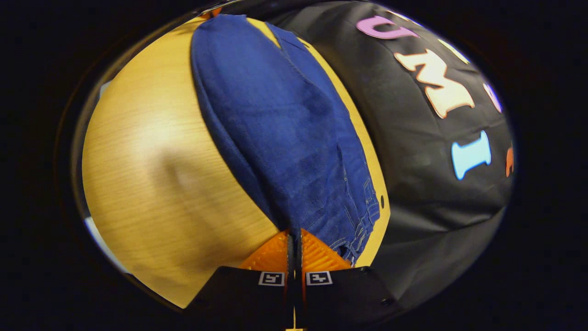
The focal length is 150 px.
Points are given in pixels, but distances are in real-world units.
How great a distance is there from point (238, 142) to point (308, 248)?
12.0cm

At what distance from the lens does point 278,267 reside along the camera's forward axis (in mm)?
77

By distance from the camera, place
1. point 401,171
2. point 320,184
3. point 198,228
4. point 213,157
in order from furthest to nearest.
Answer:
point 401,171
point 320,184
point 213,157
point 198,228

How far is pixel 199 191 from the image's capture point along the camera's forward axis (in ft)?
0.305

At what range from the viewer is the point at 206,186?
0.098 metres

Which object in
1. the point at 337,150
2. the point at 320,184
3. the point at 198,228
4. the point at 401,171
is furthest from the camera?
the point at 401,171

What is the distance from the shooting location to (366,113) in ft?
1.740

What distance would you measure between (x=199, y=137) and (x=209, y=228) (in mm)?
83

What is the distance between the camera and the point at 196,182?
9.3 centimetres

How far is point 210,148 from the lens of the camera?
10.8 centimetres

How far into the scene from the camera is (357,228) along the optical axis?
228 mm

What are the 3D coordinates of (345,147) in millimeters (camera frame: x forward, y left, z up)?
(287, -104, 50)

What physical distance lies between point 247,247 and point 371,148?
561 mm

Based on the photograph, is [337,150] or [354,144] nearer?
[337,150]

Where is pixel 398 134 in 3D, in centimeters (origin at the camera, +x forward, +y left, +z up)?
(46.7, -41.7, 15.5)

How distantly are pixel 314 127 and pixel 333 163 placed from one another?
6.9 cm

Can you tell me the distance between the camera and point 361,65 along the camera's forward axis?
43.3 centimetres

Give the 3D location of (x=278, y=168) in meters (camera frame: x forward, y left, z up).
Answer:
(0.145, 0.016, 0.001)

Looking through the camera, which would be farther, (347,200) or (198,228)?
(347,200)

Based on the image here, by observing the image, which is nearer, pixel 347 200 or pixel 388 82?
pixel 347 200

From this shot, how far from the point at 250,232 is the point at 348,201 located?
6.85 inches

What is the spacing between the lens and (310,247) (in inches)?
4.18

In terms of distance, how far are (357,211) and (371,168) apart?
0.781 ft
